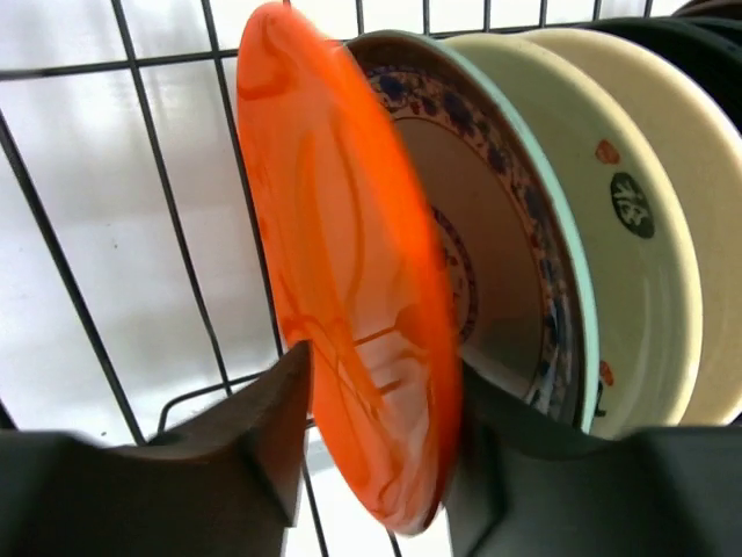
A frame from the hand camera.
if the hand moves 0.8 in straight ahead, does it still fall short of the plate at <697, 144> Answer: no
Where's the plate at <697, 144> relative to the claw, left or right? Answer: right
